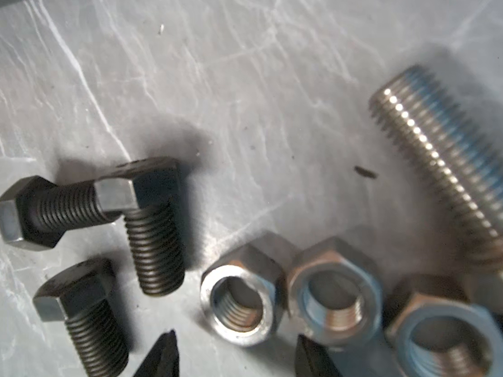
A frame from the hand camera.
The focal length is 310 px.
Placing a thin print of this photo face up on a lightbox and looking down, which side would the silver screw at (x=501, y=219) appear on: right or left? Right
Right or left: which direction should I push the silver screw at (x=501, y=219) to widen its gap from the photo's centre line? Right
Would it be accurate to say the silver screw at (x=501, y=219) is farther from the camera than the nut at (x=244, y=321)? No
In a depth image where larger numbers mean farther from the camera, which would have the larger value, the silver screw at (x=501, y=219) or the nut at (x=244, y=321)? The nut
